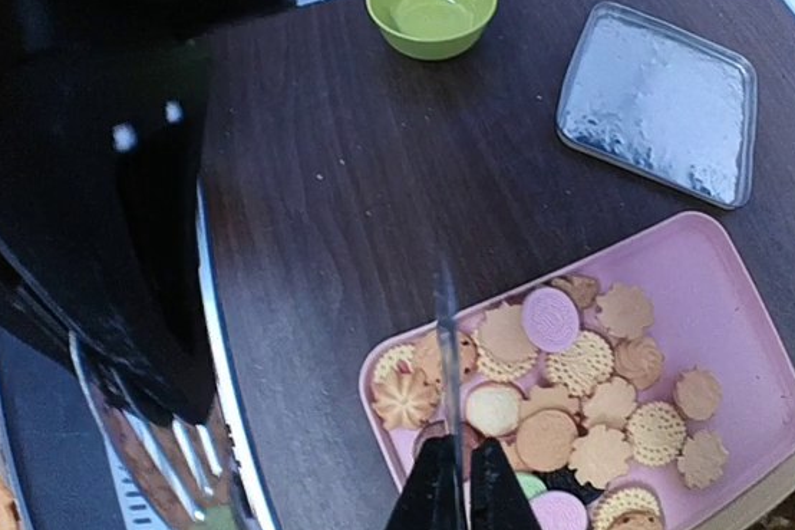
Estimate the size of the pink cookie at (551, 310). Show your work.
Physical size ≈ 4.3 cm
Edge pixels: (551, 287), (551, 352)
Apparent size = 352 - 287 = 65 px
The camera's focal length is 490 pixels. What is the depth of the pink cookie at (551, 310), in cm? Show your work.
Distance = focal length · physical size / apparent size = 490 · 4.3 / 65 = 32.4 cm
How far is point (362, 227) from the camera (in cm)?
36.5
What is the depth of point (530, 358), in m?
0.314
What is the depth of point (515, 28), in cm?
45.2
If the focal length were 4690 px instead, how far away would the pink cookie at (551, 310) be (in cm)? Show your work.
Distance = focal length · physical size / apparent size = 4690 · 4.3 / 65 = 310.3 cm
